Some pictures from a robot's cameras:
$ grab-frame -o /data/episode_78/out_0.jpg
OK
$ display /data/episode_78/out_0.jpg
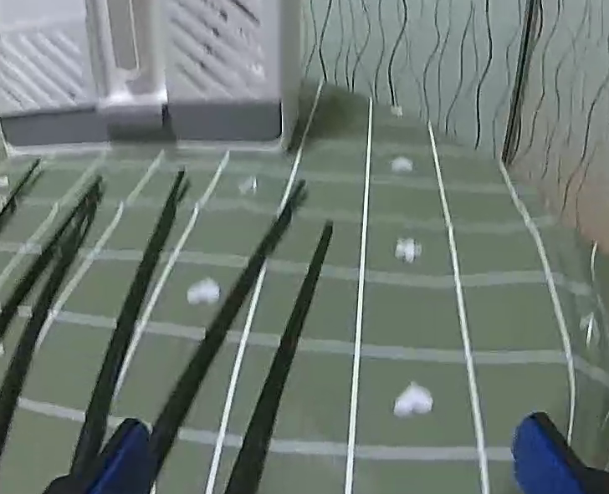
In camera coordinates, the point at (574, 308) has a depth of 23 cm.
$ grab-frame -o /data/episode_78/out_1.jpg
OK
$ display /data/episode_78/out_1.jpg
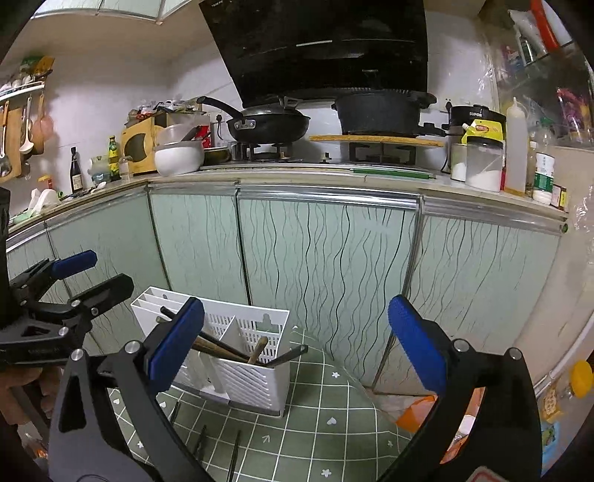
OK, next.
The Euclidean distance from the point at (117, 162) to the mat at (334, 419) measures 145 cm.
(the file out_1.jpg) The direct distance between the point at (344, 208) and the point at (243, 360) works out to 36 cm.
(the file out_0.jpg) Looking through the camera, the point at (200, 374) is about 20 cm away.
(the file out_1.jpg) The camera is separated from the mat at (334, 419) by 28 cm.
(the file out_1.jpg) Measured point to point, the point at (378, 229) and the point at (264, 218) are 28 cm apart.
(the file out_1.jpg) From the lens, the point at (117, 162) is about 96 cm away.
